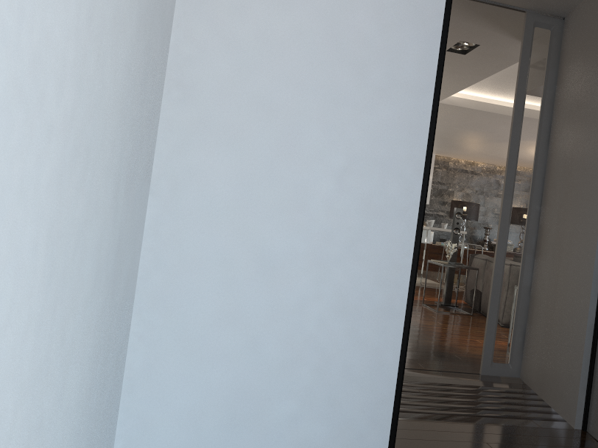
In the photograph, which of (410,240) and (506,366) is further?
(506,366)

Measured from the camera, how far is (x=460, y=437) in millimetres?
2889

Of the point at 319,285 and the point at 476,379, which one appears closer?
the point at 319,285

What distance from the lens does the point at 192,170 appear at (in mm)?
1855

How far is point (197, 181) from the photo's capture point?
186 centimetres

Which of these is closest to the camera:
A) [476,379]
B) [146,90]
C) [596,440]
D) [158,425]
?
[146,90]

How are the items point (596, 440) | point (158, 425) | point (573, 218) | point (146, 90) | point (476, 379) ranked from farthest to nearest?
point (476, 379) → point (573, 218) → point (596, 440) → point (158, 425) → point (146, 90)

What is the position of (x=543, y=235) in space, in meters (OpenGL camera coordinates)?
(1.61, -0.08, -4.11)

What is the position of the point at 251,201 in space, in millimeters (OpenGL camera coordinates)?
(-131, 65, -1872)

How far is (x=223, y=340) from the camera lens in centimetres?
188

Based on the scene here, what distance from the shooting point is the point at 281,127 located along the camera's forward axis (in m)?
1.88

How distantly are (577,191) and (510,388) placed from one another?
1310 mm

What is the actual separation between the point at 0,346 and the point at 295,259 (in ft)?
3.88

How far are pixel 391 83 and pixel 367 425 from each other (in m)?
1.02

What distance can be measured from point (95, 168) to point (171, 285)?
80 cm

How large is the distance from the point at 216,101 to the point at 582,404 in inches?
98.0

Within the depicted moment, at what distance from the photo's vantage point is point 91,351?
131 cm

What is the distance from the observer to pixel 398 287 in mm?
1923

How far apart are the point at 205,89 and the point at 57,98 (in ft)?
3.44

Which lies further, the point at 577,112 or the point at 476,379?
the point at 476,379

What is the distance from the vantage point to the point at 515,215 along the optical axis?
4.26 m

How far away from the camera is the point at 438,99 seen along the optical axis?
195cm

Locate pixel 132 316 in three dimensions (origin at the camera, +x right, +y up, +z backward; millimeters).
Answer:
(-446, -251, -1849)
